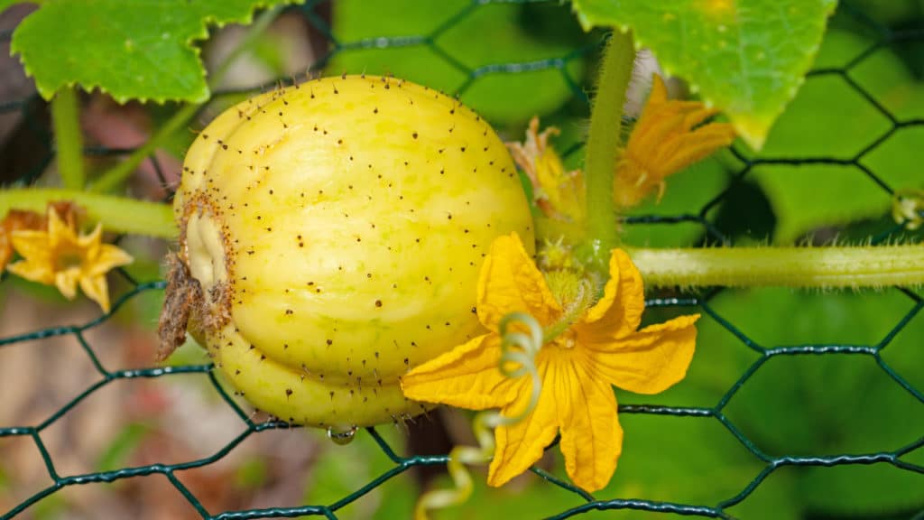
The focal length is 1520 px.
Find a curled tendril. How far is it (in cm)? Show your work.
Pixel: (490, 420)
Edges: (425, 518), (536, 322)
Apparent size = sqrt((536 - 425)^2 + (518 - 322)^2) = 225 px
Physical size ≈ 3.1 cm
Depth = focal length * physical size / apparent size = 1520 * 3.1 / 225 = 20.9 cm
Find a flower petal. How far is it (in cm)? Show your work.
Pixel: (587, 426)
Edges: (576, 360), (597, 488)
Apparent size = sqrt((597 - 576)^2 + (488 - 360)^2) = 130 px
Physical size ≈ 1.9 cm
Depth = focal length * physical size / apparent size = 1520 * 1.9 / 130 = 22.2 cm
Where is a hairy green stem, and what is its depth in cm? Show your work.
Pixel: (606, 151)
Edges: (593, 269), (617, 31)
Apparent size = sqrt((617 - 593)^2 + (269 - 31)^2) = 239 px
Physical size ≈ 3.7 cm
Depth = focal length * physical size / apparent size = 1520 * 3.7 / 239 = 23.5 cm
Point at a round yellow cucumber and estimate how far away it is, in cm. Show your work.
Pixel: (342, 243)
Edges: (244, 395), (436, 93)
Apparent size = sqrt((436 - 244)^2 + (395 - 93)^2) = 358 px
Physical size ≈ 5.1 cm
Depth = focal length * physical size / apparent size = 1520 * 5.1 / 358 = 21.7 cm
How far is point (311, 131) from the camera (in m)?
0.220
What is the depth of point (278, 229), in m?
0.215
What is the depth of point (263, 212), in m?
0.217
